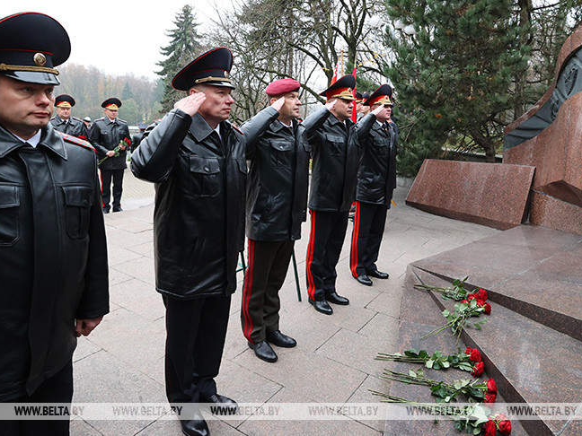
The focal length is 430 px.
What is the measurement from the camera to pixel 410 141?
372 inches

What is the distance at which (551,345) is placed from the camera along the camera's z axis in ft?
9.76

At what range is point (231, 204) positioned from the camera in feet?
7.88

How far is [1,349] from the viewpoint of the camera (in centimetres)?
156

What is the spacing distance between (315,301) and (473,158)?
27.4 ft

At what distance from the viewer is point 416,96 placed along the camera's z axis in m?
8.36

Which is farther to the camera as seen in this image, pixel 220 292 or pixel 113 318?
pixel 113 318

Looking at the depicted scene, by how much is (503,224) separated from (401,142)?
2.93 m

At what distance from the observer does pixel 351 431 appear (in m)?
2.58

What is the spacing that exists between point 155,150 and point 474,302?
2.83m

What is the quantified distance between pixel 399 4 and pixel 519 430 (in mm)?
8084

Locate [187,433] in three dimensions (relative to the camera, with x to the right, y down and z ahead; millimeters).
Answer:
(-590, 1229, 2470)

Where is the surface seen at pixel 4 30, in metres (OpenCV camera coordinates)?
(-1.00, -0.66, 1.53)

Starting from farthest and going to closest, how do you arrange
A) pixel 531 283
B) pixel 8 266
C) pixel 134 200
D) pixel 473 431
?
1. pixel 134 200
2. pixel 531 283
3. pixel 473 431
4. pixel 8 266

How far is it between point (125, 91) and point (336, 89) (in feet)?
127

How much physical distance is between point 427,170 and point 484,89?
2056 mm

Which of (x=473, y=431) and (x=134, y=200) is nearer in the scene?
(x=473, y=431)

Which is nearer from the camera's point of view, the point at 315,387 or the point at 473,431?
the point at 473,431

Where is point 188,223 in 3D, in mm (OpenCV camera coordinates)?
(-556, 31, 2351)

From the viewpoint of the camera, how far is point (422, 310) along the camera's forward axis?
13.1 ft

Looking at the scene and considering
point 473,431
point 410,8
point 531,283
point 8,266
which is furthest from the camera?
point 410,8

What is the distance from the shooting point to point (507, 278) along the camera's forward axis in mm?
3999

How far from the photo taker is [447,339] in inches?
137
